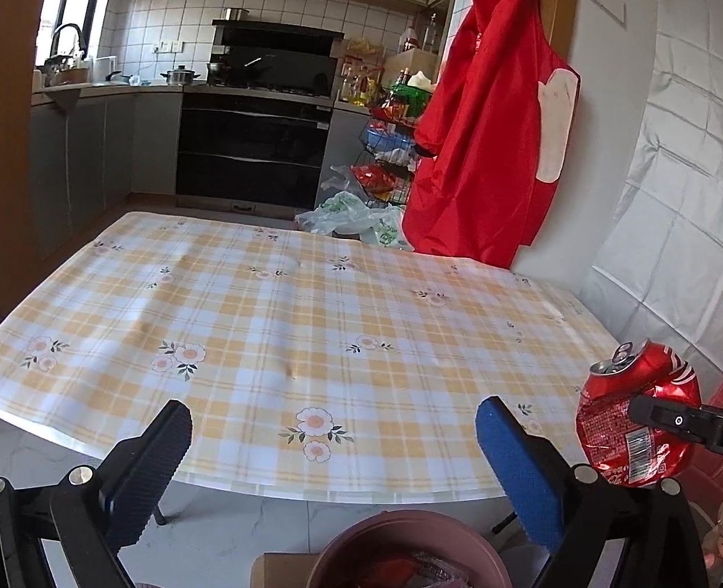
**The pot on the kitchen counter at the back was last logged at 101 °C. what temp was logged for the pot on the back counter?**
The pot was last logged at 101 °C.

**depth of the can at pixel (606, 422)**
Looks like 7.4 inches.

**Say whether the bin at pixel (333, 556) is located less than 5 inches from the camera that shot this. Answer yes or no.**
no

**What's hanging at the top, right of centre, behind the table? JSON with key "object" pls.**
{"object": "red apron"}

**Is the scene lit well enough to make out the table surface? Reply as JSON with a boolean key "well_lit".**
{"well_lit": true}

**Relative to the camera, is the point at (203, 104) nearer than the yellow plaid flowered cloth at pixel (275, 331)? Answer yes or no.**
no

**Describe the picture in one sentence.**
A gripper's two blue-padded jaws are open in front of a table with a yellow plaid flowered cloth, with a crushed red can held up at the right, a bin below and a kitchen behind.

